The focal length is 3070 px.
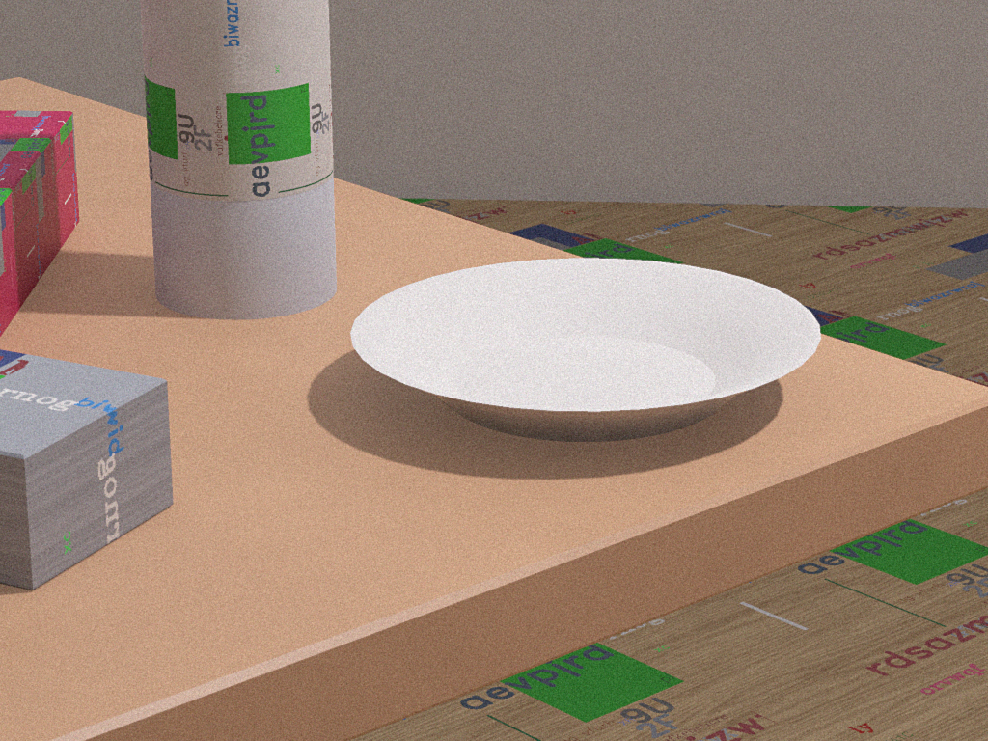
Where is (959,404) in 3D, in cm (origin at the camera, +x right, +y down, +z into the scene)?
(13.8, 1.0, 91.0)

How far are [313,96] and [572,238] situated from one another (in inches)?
103.93

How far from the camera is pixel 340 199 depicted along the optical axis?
1.12 meters

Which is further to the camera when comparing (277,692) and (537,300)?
(537,300)

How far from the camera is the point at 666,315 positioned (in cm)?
96.0

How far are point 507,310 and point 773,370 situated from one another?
10.7 centimetres

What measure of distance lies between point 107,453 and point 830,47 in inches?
115.27

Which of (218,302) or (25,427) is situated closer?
(25,427)

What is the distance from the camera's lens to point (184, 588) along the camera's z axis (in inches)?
31.09

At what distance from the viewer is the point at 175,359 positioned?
37.63 inches

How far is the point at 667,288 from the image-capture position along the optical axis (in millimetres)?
968

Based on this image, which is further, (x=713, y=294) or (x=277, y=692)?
(x=713, y=294)

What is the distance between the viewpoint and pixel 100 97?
3.77 m

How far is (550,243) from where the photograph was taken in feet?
11.80

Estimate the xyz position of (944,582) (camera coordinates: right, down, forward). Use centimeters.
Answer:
(39.0, 18.3, 266.2)

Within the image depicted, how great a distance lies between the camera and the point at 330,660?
2.492ft

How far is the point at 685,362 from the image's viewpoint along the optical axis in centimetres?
93.6

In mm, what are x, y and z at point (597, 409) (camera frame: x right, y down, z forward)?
(29, 11, 853)

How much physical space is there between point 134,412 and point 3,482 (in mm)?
50

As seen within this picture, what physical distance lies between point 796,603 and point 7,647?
190.9cm

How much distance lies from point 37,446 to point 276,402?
0.15m
